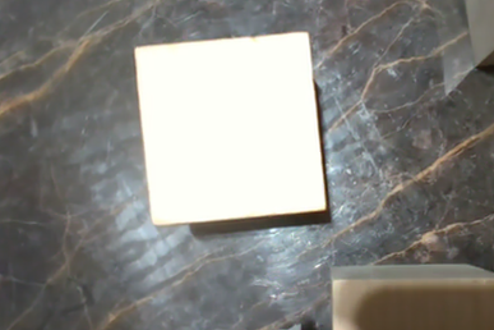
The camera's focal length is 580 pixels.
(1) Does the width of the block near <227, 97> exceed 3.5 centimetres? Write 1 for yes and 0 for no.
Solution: 1
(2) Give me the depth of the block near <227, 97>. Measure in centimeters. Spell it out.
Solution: Nineteen centimetres.
